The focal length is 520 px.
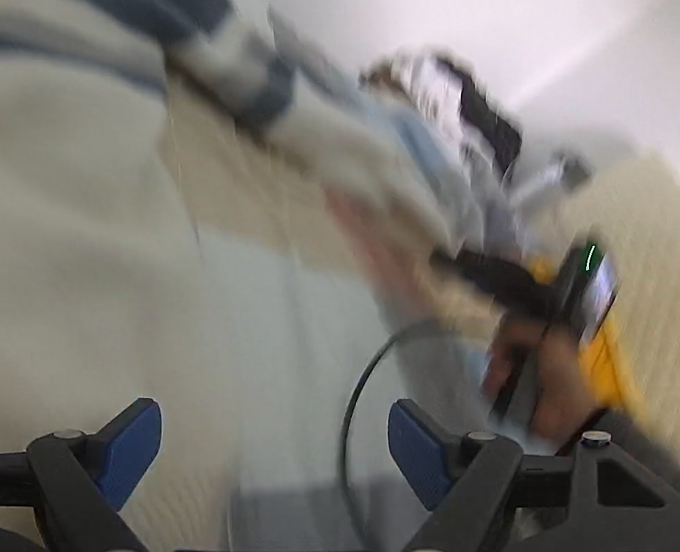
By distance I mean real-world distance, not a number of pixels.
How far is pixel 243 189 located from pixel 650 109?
1482 mm

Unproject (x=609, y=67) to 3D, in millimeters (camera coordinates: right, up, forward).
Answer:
(900, 675, 1464)

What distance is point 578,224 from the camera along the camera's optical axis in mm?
1262

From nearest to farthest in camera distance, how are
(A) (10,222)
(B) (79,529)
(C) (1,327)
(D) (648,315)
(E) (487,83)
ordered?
1. (B) (79,529)
2. (C) (1,327)
3. (A) (10,222)
4. (D) (648,315)
5. (E) (487,83)

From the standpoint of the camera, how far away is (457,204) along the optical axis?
85.2 centimetres

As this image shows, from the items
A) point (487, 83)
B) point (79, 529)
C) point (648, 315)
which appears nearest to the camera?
point (79, 529)

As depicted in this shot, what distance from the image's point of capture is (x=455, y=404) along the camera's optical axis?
1.418ft

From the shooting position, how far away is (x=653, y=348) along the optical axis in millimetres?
1053

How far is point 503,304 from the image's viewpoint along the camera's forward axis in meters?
0.448

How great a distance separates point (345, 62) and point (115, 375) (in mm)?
1373

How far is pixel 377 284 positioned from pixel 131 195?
0.241 meters

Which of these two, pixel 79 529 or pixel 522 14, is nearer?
pixel 79 529

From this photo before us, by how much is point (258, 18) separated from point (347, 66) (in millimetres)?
840

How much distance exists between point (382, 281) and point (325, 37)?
42.50 inches

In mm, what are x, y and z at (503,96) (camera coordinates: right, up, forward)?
(559, 594, 1634)

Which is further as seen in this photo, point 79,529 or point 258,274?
point 258,274

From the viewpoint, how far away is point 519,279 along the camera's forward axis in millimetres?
441

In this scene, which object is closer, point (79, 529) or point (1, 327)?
point (79, 529)

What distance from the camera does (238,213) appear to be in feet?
1.119

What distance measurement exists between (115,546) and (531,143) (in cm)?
174.0

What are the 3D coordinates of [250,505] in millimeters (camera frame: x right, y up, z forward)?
(-37, -99, 210)

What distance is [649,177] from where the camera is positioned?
1.204 metres

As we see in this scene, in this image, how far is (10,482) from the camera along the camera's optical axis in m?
0.079
